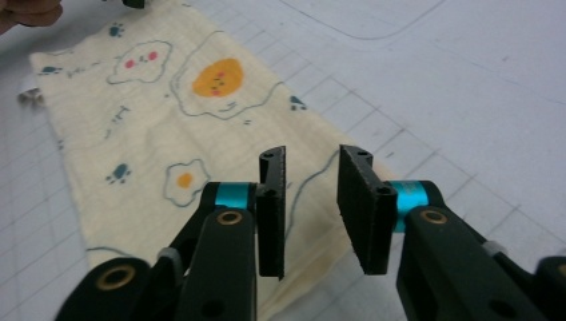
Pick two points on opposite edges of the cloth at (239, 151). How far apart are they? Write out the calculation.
Real span ~ 15.1 cm
Endpoints: (75, 199), (330, 125)
Apparent span = sqrt((330 - 75)**2 + (199 - 125)**2) = 266 px
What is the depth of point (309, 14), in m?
0.221
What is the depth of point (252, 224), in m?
0.066
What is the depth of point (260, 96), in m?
0.169
